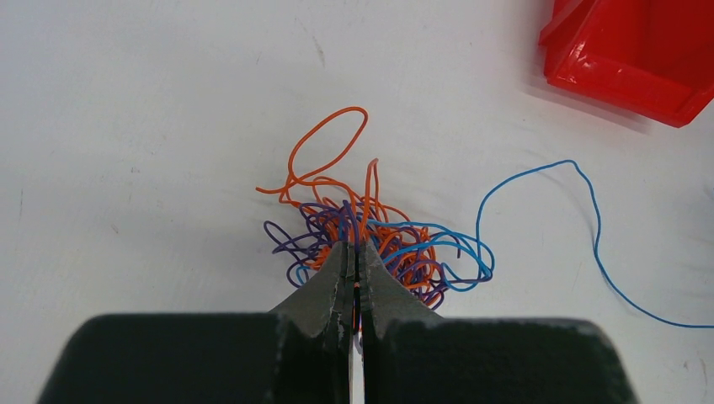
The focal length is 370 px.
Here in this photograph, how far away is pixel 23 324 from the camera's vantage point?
210 mm

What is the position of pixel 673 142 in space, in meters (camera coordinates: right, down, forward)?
(0.272, -0.056, 0.315)

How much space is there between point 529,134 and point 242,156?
22.2cm

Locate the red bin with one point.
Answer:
(631, 59)

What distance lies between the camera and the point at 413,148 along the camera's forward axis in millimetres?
273

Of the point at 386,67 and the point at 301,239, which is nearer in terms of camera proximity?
the point at 301,239

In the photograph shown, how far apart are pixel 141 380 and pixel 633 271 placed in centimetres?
34.3

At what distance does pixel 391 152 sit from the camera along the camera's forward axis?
0.885 ft

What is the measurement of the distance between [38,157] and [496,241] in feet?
1.026

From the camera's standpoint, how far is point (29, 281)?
0.215 m

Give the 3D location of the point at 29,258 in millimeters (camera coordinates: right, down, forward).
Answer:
(-201, 32, 217)

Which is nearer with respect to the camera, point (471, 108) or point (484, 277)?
point (484, 277)

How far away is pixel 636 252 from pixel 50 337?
0.408 m

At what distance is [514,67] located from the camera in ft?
0.998

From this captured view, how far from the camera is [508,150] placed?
11.28 inches

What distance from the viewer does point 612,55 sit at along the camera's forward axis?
320 millimetres

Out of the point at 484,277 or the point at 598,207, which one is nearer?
the point at 484,277

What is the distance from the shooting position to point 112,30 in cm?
25.5
